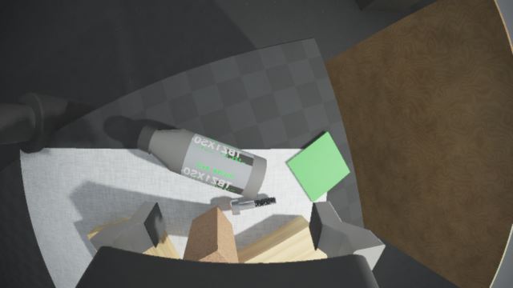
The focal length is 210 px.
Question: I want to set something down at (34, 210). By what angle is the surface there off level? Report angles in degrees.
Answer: 0 deg

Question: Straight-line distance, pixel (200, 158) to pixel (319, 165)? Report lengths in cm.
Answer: 15.2cm

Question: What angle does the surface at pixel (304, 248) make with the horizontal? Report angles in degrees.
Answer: 0 deg

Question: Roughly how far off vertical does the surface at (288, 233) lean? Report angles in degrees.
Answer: 1 deg

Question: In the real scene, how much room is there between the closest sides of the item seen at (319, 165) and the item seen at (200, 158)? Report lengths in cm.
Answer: 3.5cm

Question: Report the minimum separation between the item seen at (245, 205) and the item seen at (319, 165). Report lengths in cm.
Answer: 3.7cm

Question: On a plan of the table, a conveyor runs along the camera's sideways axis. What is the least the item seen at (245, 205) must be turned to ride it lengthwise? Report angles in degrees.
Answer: 8 deg

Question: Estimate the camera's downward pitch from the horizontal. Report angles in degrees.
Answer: 79 deg

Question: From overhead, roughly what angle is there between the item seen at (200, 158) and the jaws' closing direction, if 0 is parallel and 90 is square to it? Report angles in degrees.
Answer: 22 deg

